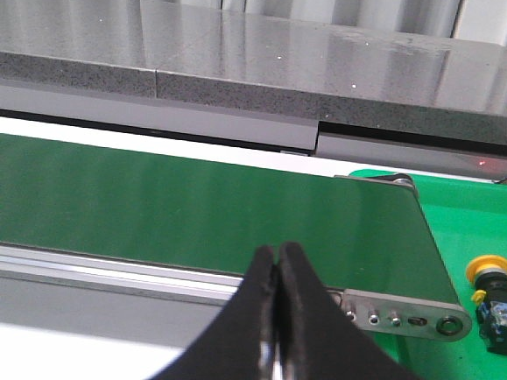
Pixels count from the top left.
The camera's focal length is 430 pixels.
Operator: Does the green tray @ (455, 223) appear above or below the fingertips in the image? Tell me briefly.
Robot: The green tray @ (455, 223) appears above the fingertips in the image.
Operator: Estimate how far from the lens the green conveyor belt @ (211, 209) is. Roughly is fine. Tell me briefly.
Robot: 34 centimeters or so.
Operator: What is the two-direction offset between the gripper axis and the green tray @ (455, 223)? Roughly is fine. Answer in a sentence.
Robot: The in-plane displacement from the gripper axis to the green tray @ (455, 223) amounts to 20 centimeters to the right and 17 centimeters down.
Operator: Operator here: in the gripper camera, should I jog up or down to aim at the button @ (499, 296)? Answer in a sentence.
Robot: Nudge it down.
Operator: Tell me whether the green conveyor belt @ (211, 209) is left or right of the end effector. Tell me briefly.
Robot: Left, as far as I can tell.
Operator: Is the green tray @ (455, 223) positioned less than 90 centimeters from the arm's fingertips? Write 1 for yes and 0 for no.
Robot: 1
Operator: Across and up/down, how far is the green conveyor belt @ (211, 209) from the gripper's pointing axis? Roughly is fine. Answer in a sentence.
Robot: Shift 6 centimeters to the left and 9 centimeters down.
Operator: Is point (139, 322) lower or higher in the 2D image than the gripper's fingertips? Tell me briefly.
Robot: Point (139, 322) is lower in the 2D image.
